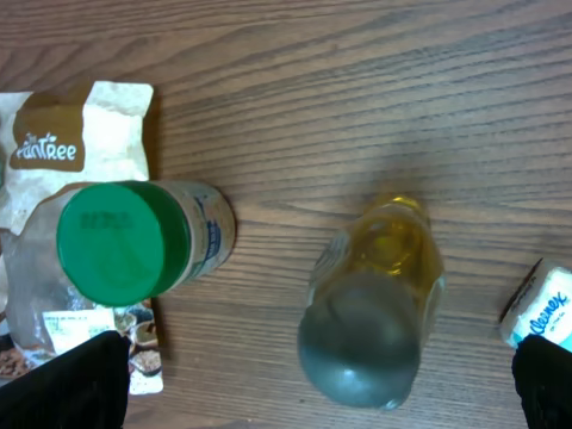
Query: On which side of the gripper's jaws does the bottle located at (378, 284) appear in the photo, left or right? Answer in JSON.
Result: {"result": "right"}
Query: left or right: which way does the bottle go to reach the ribbed green lid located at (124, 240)? Answer in JSON.
Result: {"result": "left"}
Query: Is the ribbed green lid a place that the bottle reaches by moving closer to the camera or farther from the camera? Answer in JSON.
Result: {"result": "farther"}
Query: Gripper should back off from the bottle. Down or up in the image? Answer in JSON.
Result: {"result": "down"}
